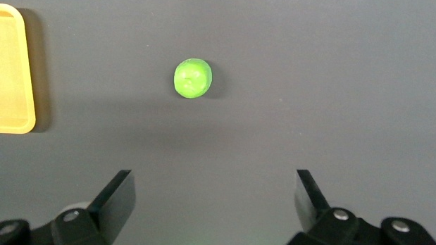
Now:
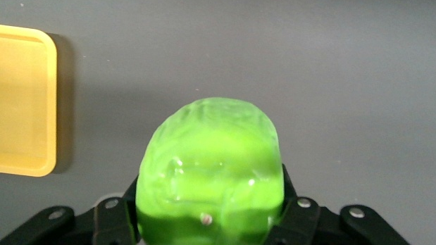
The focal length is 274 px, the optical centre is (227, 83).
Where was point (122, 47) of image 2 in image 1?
[80, 14]
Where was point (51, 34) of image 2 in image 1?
[18, 8]
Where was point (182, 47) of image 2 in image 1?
[130, 9]
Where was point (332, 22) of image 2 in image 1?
out of view
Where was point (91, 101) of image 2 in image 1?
[60, 65]
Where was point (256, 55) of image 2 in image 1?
[195, 9]
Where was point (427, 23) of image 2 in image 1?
out of view
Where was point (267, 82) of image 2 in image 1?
[207, 32]
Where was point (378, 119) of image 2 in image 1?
[311, 57]
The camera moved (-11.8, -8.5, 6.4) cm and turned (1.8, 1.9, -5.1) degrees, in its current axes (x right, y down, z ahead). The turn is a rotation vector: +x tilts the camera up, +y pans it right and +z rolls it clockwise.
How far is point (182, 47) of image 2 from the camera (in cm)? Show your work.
Match in image 1: (130, 9)
Lens distortion: small
With the camera's turn undone = (130, 9) rotated by (-1.8, -1.9, 5.1) degrees = (127, 9)
Disparity in x = 127 − 182 = -55 px
Pixels from centre = 127 − 227 = -100 px
Depth = (focal length × move right − pixels from centre × move ahead) ÷ disparity = (274 × (-11.8) − (-100) × 6.4) ÷ (-55) = (-3233.2 − (-640)) ÷ (-55) = -2593.2 ÷ (-55) = 47.1 cm
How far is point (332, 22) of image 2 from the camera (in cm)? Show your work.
Match in image 1: out of view, so can't triangulate
Depth ≈ 45.7 cm
